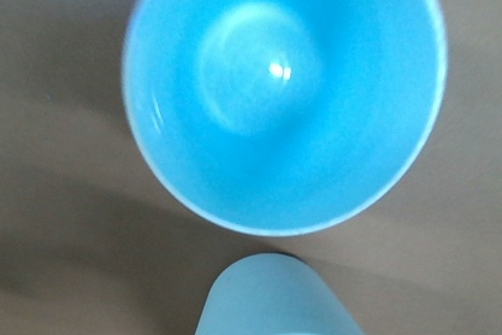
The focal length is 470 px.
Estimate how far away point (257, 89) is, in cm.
18.8
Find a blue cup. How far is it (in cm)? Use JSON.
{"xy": [283, 57], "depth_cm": 18.3}
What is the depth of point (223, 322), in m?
0.164
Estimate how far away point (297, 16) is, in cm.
17.6
